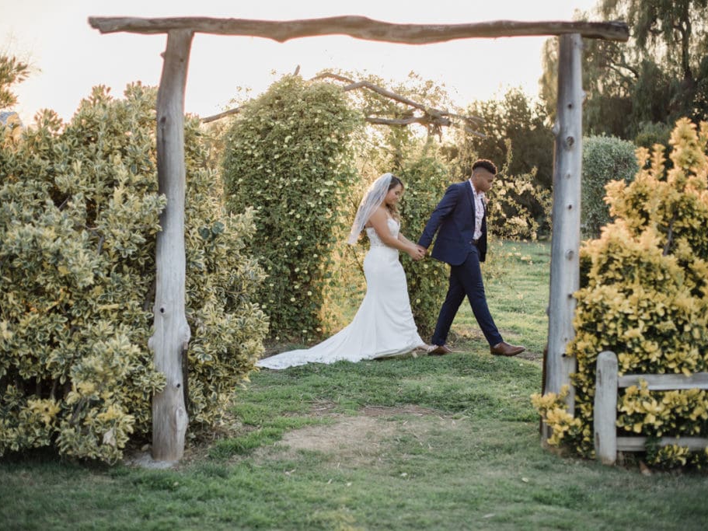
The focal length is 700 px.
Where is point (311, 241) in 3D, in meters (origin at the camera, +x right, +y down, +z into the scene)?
(-0.54, -0.30, 8.86)

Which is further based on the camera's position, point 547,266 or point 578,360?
point 547,266

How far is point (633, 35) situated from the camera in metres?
26.4

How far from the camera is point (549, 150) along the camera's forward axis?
3117 cm

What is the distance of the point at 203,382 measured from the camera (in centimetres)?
535

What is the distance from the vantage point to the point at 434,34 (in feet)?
16.0

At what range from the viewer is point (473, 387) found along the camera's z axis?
22.9 feet

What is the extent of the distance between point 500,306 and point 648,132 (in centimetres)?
1457

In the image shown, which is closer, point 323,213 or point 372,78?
point 323,213

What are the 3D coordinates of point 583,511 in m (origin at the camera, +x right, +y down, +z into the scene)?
(1.32, 1.42, 4.06)

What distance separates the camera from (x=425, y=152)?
9.63 meters

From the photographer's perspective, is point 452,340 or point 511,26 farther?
point 452,340

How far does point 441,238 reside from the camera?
8400 millimetres

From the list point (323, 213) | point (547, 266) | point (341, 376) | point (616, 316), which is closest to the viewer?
point (616, 316)

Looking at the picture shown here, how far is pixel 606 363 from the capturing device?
184 inches

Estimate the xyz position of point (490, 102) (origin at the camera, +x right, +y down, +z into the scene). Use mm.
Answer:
(6285, -7542, 32573)

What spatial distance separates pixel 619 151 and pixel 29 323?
19212 millimetres

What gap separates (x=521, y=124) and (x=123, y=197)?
2885cm

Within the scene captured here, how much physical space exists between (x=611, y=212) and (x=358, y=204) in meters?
4.74

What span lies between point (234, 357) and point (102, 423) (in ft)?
3.76

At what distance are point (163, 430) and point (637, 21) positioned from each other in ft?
87.3

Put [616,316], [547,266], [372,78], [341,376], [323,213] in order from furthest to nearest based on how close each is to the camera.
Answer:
[547,266] → [372,78] → [323,213] → [341,376] → [616,316]

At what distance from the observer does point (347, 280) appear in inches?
376
